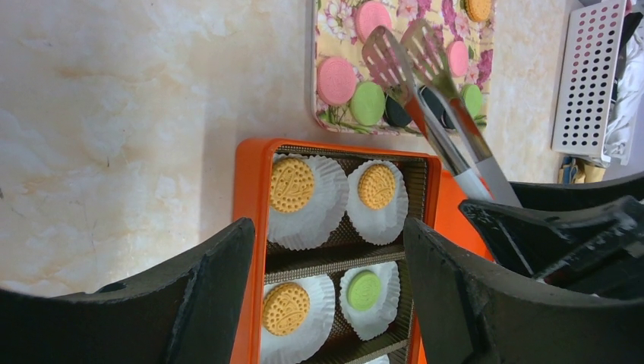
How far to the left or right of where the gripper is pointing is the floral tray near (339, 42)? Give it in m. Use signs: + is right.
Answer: +0.011
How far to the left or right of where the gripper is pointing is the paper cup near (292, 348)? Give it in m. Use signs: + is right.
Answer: -0.034
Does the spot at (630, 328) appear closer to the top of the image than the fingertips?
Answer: no
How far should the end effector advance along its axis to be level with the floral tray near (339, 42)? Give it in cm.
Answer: 22.5
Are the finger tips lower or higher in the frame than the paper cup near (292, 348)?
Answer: higher
